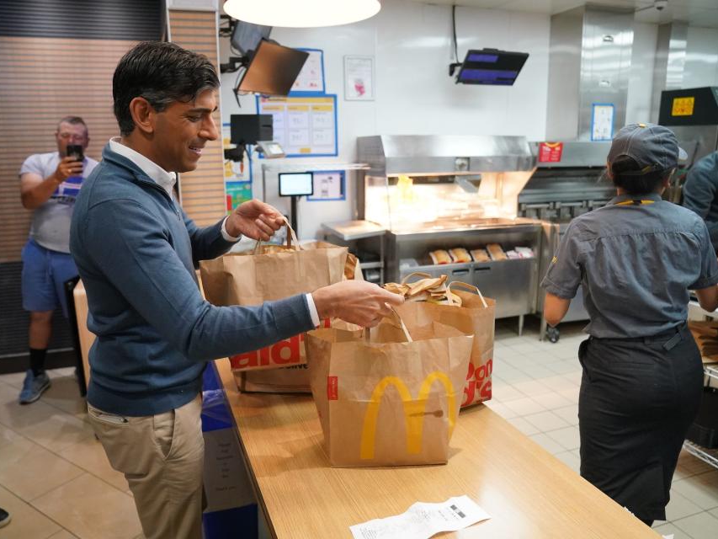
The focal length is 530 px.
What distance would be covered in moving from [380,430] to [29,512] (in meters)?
2.14

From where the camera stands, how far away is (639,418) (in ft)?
5.75

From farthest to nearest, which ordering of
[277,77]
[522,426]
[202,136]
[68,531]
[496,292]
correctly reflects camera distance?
[496,292] → [277,77] → [522,426] → [68,531] → [202,136]

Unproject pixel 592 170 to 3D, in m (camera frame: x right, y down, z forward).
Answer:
(2.24, -0.95, 5.17)

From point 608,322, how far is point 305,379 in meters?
1.01

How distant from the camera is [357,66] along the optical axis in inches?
181

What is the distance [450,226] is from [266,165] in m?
1.61

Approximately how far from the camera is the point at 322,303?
45.0 inches

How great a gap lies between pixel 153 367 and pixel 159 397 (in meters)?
0.08

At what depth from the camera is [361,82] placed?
15.3 feet

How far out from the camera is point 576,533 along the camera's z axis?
3.45 feet

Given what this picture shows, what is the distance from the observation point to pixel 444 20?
4.84 meters

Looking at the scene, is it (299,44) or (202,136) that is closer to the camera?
(202,136)

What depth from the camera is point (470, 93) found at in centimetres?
509

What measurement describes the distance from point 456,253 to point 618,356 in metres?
2.82

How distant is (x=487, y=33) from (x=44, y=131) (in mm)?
3892

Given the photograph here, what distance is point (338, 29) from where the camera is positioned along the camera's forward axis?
4.48 m

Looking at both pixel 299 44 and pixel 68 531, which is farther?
pixel 299 44

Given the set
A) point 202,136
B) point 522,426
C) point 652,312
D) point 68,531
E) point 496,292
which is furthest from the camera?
point 496,292

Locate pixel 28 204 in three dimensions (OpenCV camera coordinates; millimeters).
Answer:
(-2129, -420, 3359)

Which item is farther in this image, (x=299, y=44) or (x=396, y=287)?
(x=299, y=44)

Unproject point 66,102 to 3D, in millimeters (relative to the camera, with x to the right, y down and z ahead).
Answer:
(-2072, -1185, 3711)

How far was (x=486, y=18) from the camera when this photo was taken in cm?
500
